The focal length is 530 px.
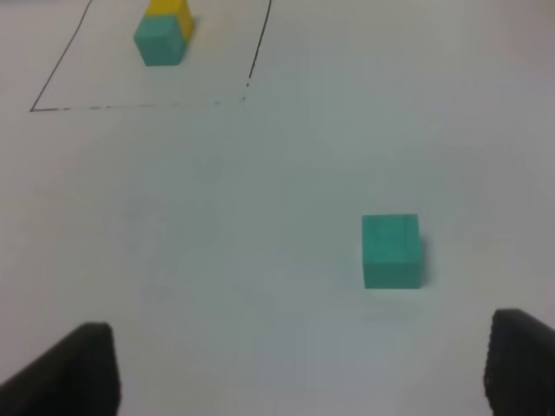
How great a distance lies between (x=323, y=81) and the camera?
0.544 meters

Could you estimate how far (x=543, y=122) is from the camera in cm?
46.3

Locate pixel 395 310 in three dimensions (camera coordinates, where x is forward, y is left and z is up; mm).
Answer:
(374, -82, -72)

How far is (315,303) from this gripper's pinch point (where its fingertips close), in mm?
271

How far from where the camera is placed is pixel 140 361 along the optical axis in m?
0.380

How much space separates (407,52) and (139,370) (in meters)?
0.402

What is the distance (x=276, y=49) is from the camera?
59.1 cm

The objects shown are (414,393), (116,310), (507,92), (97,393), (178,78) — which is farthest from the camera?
(178,78)

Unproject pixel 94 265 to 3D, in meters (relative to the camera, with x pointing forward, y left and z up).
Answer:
(0.441, 0.153, -0.047)

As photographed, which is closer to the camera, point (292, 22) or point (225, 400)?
point (225, 400)

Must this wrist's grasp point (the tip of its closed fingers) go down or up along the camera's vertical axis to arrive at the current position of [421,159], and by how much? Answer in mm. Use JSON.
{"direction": "up", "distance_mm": 73}

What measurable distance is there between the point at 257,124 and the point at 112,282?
204 millimetres

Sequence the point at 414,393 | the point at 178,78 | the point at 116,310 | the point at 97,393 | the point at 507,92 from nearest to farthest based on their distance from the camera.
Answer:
the point at 97,393, the point at 414,393, the point at 116,310, the point at 507,92, the point at 178,78

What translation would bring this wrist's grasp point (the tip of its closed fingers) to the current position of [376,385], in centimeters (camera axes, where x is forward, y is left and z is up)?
(22.5, -6.1, -8.5)

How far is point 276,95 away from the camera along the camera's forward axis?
54.2 cm

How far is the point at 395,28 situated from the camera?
0.581 m

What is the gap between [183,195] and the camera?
47.5 centimetres

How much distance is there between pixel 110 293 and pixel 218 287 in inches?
3.47

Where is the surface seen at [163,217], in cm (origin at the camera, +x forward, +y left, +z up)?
(46.2, 10.1, -0.8)

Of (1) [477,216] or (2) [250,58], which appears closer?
(1) [477,216]

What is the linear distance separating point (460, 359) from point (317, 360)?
0.093 meters

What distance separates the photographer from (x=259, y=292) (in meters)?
0.400

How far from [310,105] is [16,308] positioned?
1.045 ft

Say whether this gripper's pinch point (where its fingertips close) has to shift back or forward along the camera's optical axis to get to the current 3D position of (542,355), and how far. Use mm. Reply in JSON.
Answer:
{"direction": "back", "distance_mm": 24}

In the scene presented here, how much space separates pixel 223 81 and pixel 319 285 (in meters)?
0.278

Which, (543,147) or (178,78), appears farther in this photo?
(178,78)

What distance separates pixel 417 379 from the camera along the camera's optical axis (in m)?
0.343
